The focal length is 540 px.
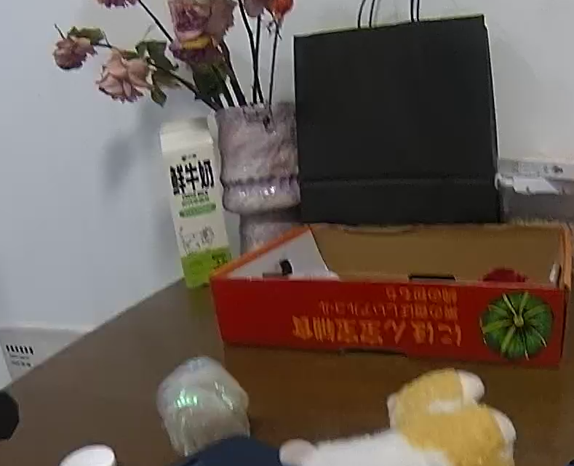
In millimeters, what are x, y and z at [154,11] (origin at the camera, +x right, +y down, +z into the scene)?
(-249, -405, 905)

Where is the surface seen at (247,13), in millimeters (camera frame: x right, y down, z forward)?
(-58, -280, 650)

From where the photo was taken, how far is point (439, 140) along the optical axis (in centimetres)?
63.5

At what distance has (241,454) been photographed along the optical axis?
29.4 centimetres

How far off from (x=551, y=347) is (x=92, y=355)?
47.3 cm

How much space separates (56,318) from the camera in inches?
47.09

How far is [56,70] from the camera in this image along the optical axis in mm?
1035

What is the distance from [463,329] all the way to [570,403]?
0.11 m

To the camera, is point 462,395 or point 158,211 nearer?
point 462,395

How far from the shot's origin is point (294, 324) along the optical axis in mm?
496

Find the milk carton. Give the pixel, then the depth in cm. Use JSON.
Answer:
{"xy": [194, 201], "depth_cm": 75.6}

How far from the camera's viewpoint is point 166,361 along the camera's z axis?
526mm

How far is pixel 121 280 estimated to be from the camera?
3.506 feet

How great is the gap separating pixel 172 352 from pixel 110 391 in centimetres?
8.9

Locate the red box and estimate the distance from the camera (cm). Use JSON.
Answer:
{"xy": [391, 320], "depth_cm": 44.9}

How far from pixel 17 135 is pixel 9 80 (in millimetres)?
134

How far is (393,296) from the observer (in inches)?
17.40

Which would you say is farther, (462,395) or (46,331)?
(46,331)

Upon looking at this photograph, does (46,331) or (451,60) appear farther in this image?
(46,331)
